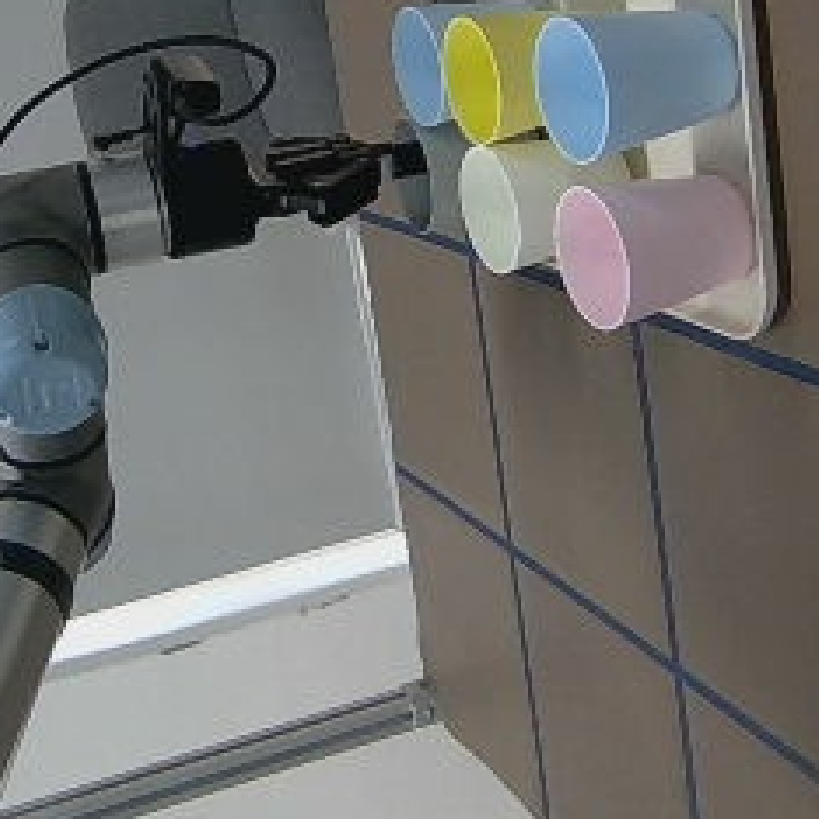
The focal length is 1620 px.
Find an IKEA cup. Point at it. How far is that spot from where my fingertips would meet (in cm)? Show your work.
Where the fingertips would meet: at (398, 780), depth ≈ 16.0 cm
IKEA cup: at (491, 43), depth ≈ 90.6 cm
Ahead = object depth - fingertip depth = 90.6 - 16.0 = 74.6 cm
Right of the fingertips ≈ 10.3 cm
Down from the fingertips ≈ -13.2 cm
Total distance = sqrt(ahead^2 + right^2 + down^2) = sqrt(74.6^2 + 10.3^2 + (-13.2)^2) = 76.5 cm
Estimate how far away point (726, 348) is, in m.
0.90
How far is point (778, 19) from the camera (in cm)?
78.9
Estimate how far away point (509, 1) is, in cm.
101.7
